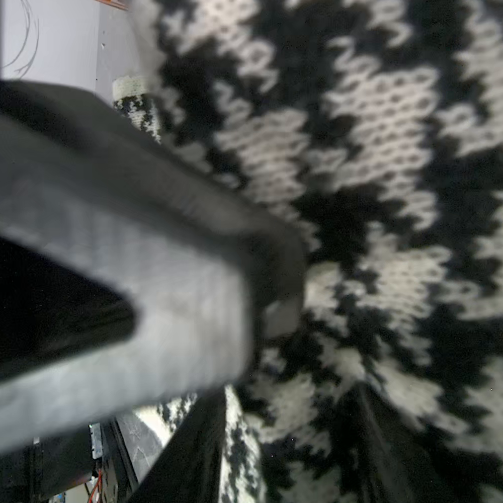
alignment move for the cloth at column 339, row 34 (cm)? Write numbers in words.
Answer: right one centimetre, then up nine centimetres
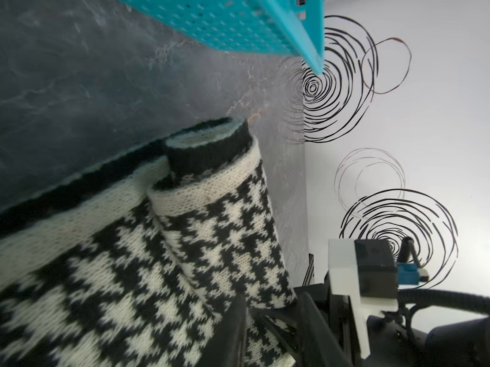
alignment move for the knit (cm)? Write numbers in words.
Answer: left eight centimetres, then up zero centimetres
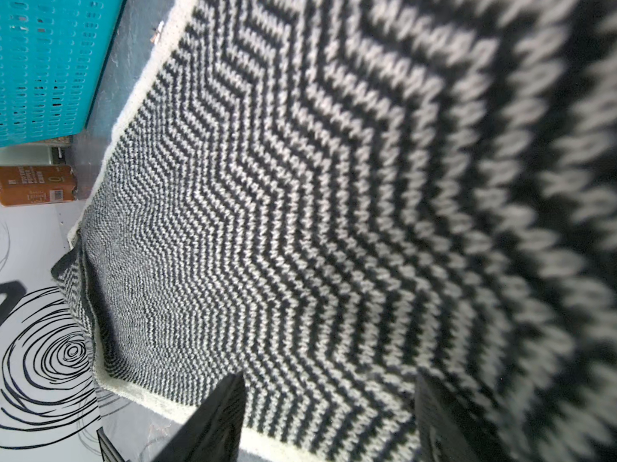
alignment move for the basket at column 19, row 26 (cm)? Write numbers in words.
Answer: left twenty-two centimetres, then up eleven centimetres
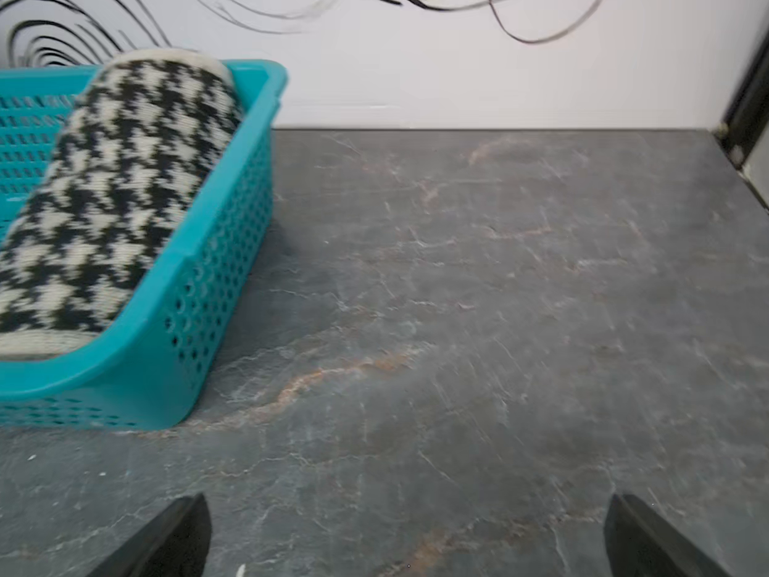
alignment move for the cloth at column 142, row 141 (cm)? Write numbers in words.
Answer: left seventeen centimetres, then up four centimetres
